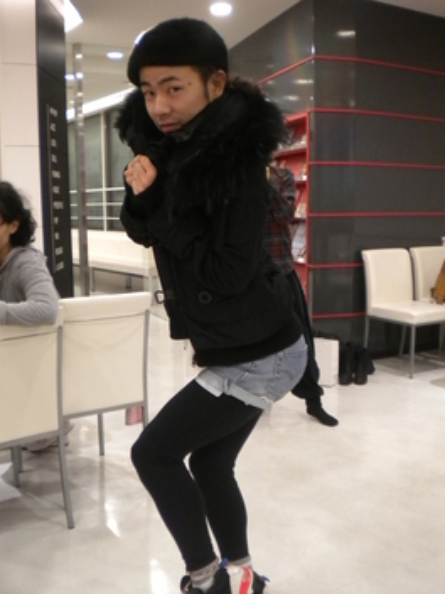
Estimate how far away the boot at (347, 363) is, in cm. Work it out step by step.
Edge pixels: (348, 342), (346, 385)
True size ≈ 30.8 cm
Apparent size = √((348 - 346)² + (385 - 342)²) = 43 px
Focal length ≈ 680 px
Distance from the camera = focal length · true size / apparent size = 680 · 30.8 / 43 = 487.1 cm
